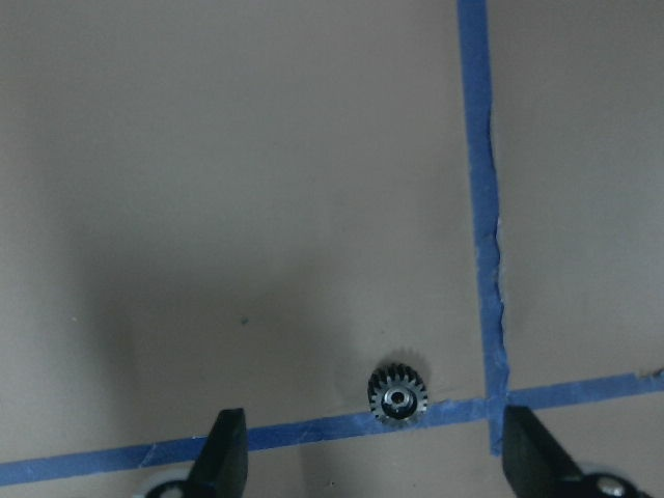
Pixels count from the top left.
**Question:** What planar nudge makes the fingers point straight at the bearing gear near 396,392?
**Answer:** right: 1.1 centimeters, up: 0.2 centimeters

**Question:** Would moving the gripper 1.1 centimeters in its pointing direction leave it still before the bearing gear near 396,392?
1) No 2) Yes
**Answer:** 2) Yes

